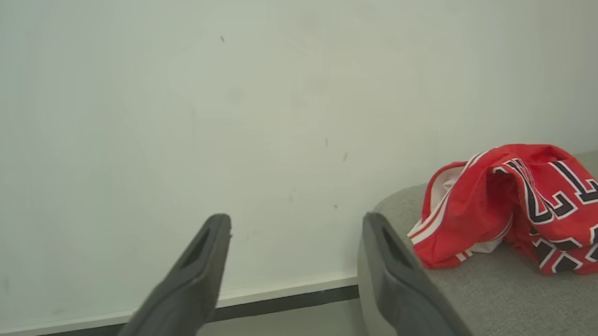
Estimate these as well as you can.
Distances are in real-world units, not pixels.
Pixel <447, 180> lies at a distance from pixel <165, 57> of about 494 mm.
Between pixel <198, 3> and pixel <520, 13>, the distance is 539 mm.
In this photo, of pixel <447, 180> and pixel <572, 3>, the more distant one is pixel <572, 3>.
